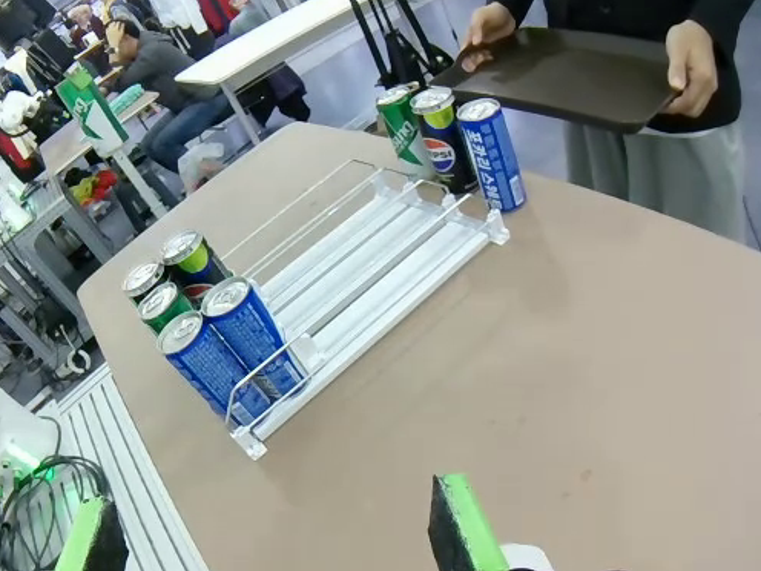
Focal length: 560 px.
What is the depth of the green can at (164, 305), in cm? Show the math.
Physical size ≈ 4.9 cm
Opposite edges: (143, 320), (183, 293)
Size in the image = √((183 − 143)² + (320 − 293)²) = 48 px
Distance = focal length × physical size ÷ size in the image = 560 × 4.9 ÷ 48 = 57.2 cm
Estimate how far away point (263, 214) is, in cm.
90.8
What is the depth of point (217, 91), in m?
2.276
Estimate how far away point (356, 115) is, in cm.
297.3
